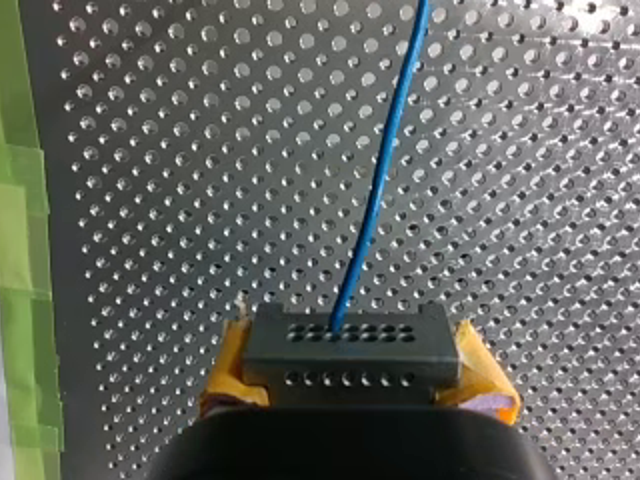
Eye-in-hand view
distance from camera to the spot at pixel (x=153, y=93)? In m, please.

Depth: 0.395m.

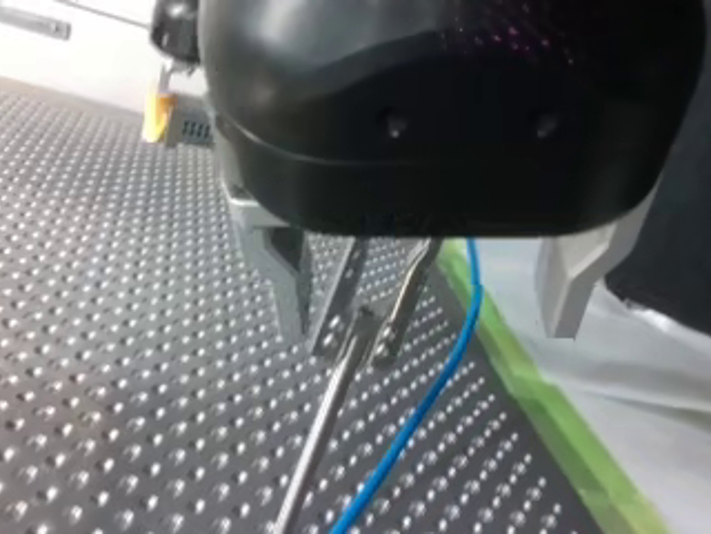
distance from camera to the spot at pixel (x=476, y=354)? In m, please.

Depth: 0.514m.

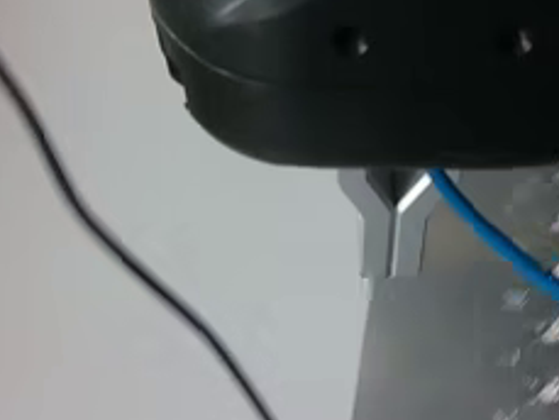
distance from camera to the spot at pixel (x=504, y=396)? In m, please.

Depth: 0.236m.

